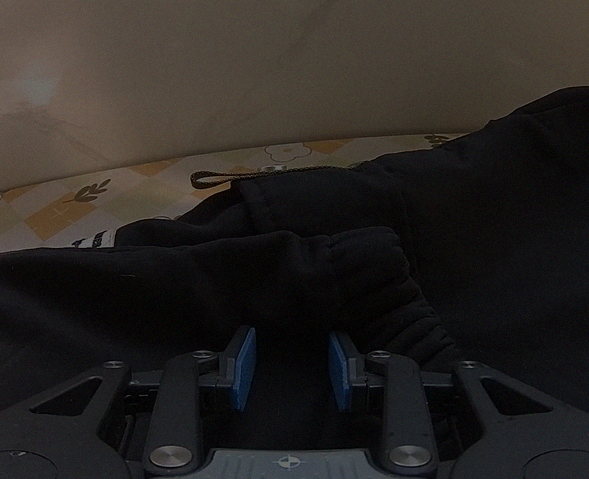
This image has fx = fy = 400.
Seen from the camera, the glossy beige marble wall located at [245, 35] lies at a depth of 32.9 cm.
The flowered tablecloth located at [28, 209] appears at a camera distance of 35.0 cm.
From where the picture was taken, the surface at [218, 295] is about 14.2 cm away.
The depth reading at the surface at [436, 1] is 31.7 cm.
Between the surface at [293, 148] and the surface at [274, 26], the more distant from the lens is the surface at [293, 148].
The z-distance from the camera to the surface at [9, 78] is 30.8 cm.
